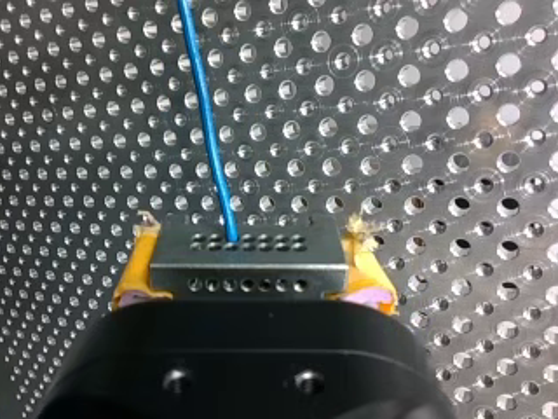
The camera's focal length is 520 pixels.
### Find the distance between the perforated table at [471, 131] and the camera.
235 mm

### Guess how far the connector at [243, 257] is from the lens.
110 mm

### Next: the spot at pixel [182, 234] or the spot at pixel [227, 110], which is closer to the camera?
the spot at pixel [182, 234]

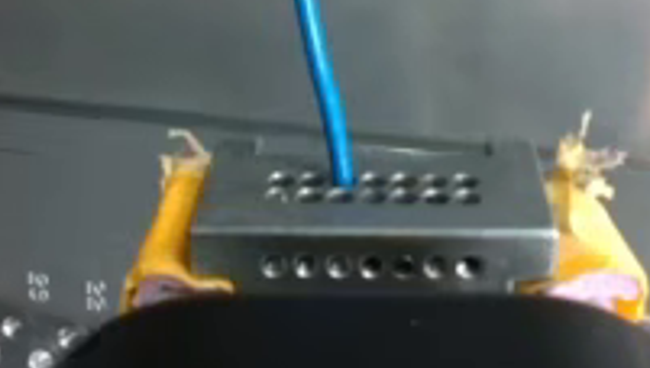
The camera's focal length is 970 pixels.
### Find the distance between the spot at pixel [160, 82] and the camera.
261 mm

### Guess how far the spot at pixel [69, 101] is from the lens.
274 mm

